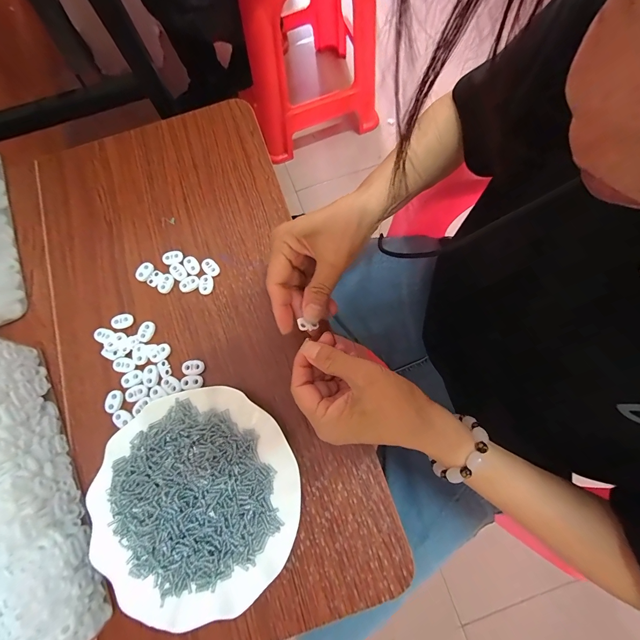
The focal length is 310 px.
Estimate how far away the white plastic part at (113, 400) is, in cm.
31.8
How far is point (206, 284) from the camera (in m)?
0.344
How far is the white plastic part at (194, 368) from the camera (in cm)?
32.4
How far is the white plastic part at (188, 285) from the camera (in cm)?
34.5
